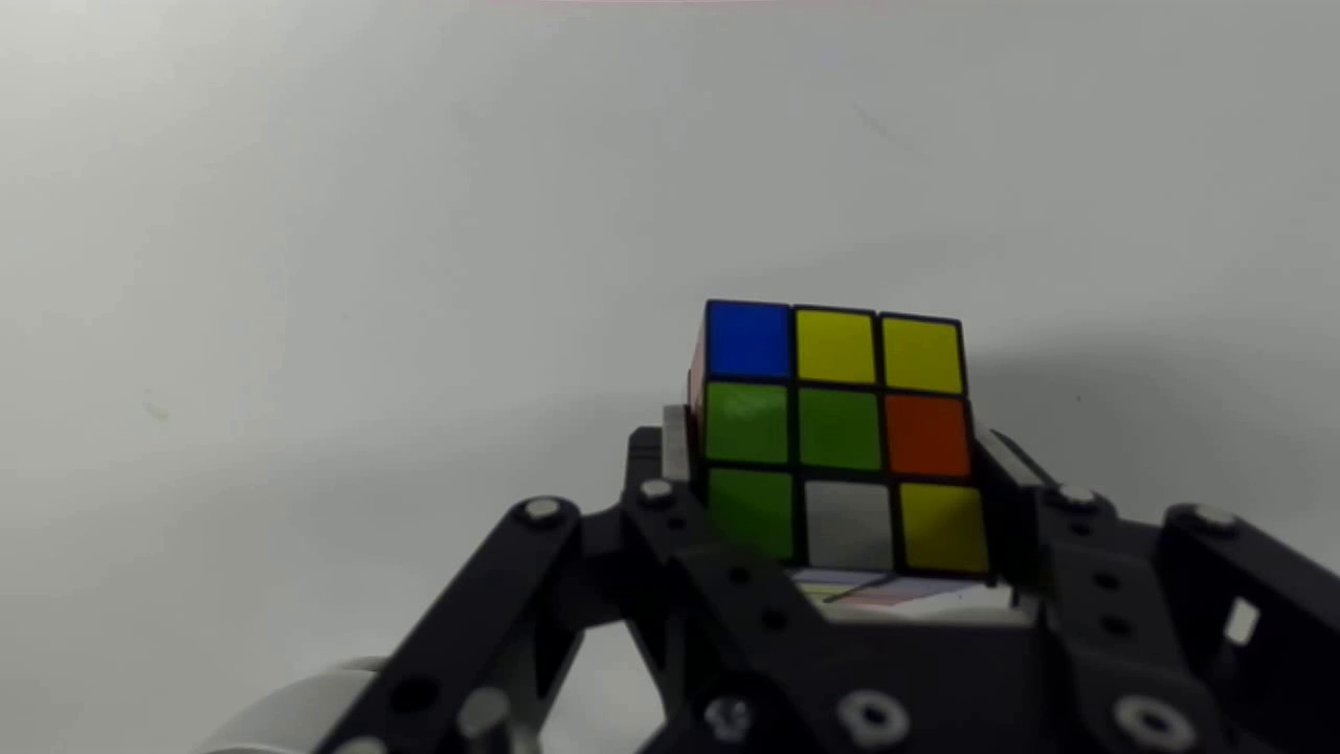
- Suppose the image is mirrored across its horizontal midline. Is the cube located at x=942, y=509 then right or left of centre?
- Right
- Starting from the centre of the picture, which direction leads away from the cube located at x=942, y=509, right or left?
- Left
